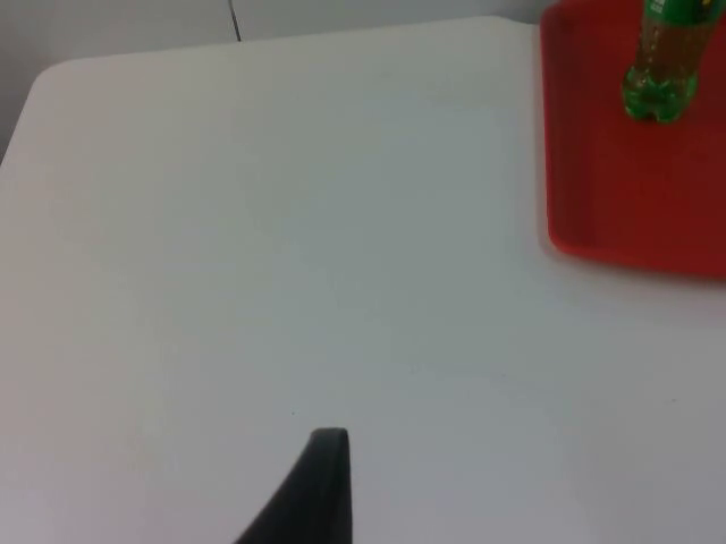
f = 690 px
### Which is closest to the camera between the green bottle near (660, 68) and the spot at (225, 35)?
The green bottle near (660, 68)

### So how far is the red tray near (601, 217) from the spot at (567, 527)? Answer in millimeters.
249 millimeters

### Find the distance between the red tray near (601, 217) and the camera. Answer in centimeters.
54.0 centimeters

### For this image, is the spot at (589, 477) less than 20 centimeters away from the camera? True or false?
False

